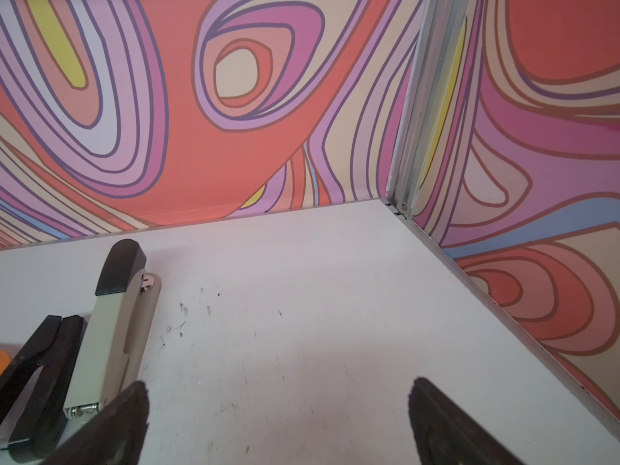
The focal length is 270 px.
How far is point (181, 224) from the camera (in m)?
0.44
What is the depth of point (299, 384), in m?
0.22
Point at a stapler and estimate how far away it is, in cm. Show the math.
Position in the image: (127, 292)
Edges: (87, 325), (145, 341)
Size in pixels = sqrt((145 - 87)^2 + (341 - 325)^2) = 60 px
Physical size: about 5.1 cm
Distance from the camera = focal length * physical size / size in pixels = 270 * 5.1 / 60 = 22.9 cm
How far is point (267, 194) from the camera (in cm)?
44.8
